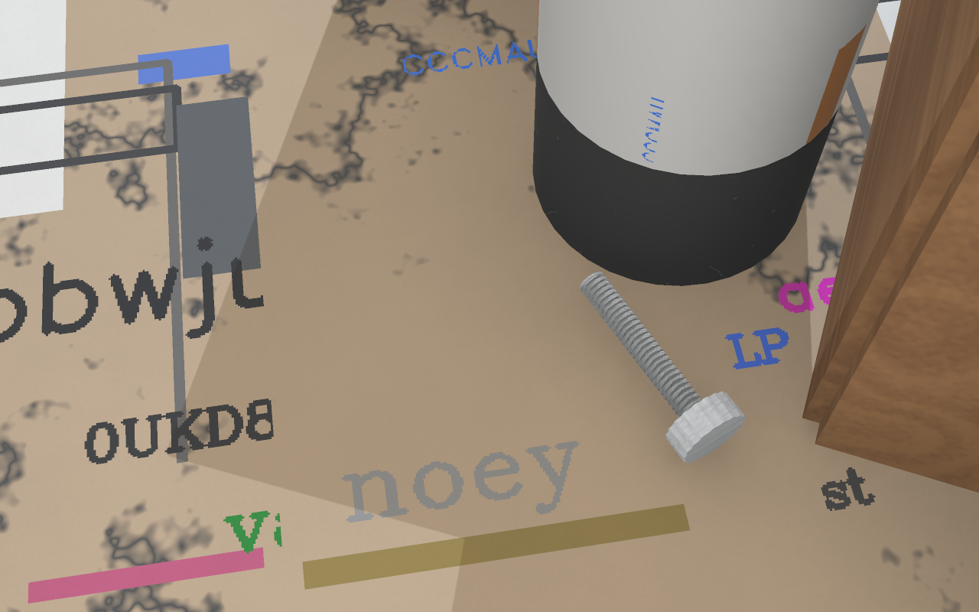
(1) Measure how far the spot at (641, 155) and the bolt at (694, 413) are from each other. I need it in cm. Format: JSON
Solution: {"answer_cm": 4.9}
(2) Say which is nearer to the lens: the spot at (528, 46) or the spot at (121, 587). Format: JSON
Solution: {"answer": "spot at (121, 587)"}
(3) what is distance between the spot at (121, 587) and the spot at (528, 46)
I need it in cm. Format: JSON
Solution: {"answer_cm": 15.0}
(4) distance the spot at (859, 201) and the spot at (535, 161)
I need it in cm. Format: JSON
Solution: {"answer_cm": 6.8}
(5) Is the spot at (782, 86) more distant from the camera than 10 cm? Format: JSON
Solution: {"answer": true}
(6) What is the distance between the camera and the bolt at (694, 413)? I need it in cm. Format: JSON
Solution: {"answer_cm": 23.2}
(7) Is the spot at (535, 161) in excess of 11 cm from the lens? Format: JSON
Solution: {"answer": true}
